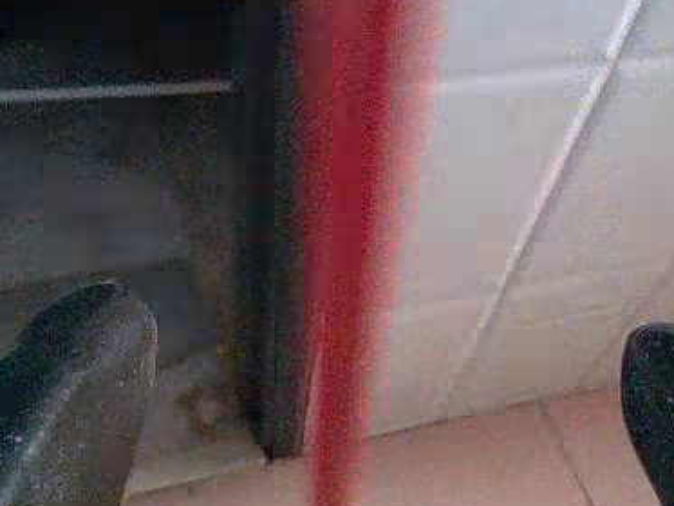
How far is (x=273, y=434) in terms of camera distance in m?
0.769

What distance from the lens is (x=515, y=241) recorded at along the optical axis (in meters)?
0.569

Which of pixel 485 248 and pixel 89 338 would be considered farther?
pixel 485 248

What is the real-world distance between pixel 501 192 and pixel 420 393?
0.331m

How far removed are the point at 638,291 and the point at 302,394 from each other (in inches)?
13.47

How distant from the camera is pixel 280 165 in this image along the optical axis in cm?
47.4

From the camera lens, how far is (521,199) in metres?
0.524

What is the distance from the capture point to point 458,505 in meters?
0.792

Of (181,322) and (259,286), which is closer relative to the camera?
(259,286)

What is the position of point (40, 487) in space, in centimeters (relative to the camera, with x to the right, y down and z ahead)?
(-2.6, 2.1, 6.3)

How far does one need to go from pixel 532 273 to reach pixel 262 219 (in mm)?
239

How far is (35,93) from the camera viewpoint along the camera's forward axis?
84.7 cm

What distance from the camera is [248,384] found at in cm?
74.4

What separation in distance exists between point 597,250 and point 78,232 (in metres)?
0.640

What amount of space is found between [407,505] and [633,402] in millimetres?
737

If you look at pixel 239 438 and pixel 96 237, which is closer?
pixel 239 438

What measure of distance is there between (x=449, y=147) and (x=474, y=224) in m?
0.095

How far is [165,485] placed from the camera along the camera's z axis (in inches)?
30.52

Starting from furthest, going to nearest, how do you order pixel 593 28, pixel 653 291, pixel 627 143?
pixel 653 291 → pixel 627 143 → pixel 593 28

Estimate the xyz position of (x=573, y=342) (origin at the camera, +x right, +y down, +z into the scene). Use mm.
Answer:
(251, 96, 777)

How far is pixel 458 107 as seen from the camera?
43.0 cm

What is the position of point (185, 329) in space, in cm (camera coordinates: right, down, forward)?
(-18.2, 9.3, 88.2)

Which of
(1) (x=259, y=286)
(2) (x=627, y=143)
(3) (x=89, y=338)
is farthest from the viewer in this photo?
(1) (x=259, y=286)
